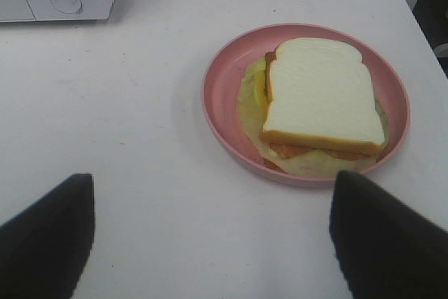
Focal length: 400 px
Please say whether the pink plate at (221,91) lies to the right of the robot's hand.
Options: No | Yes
Yes
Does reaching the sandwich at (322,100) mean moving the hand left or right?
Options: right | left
right
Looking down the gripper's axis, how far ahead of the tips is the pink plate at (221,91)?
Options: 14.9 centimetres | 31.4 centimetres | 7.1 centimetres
31.4 centimetres
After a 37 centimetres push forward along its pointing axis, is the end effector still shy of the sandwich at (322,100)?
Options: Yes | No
No
